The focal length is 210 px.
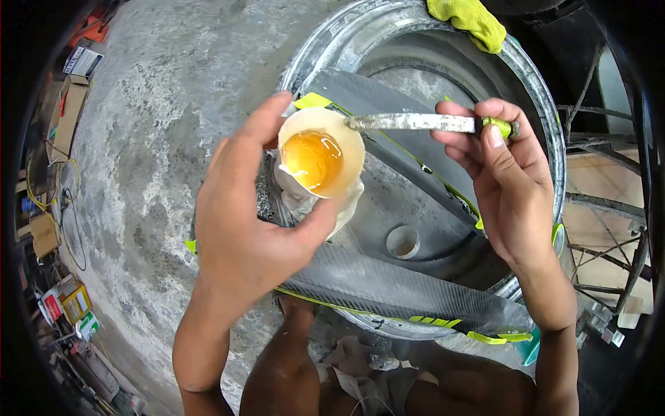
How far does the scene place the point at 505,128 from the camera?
116mm

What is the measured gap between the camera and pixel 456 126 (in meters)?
0.134

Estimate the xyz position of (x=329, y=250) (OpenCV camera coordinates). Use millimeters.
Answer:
(-13, 36, 240)

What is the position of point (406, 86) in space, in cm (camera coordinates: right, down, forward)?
(16.6, -33.0, 44.2)

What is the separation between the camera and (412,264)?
517mm

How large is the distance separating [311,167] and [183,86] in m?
0.535

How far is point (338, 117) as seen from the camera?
0.491 ft

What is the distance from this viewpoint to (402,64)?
39.6cm

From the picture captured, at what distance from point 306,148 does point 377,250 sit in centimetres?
36.2

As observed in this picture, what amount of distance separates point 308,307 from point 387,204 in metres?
0.306

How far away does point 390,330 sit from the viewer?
0.990 feet

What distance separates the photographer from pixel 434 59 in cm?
39.8

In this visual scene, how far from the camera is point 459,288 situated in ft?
0.917

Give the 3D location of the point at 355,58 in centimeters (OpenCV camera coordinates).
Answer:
(1.9, -20.3, 21.5)

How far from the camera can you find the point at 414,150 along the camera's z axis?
20.7 centimetres

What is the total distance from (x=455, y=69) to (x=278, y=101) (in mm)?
565
